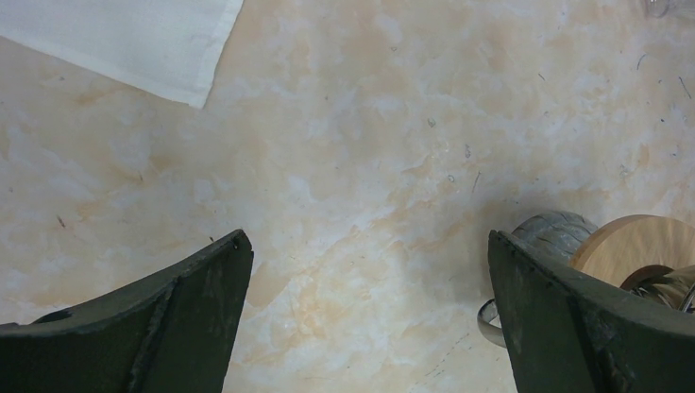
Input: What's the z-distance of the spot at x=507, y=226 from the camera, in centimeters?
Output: 33.3 centimeters
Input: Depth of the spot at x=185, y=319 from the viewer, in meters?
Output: 0.098 meters
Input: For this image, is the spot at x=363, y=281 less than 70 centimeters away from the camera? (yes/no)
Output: yes
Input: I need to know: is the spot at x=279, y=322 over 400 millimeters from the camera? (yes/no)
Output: no
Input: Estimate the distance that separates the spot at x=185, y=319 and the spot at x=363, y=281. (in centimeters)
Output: 22.4 centimeters
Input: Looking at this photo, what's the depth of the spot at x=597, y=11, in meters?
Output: 0.331 meters
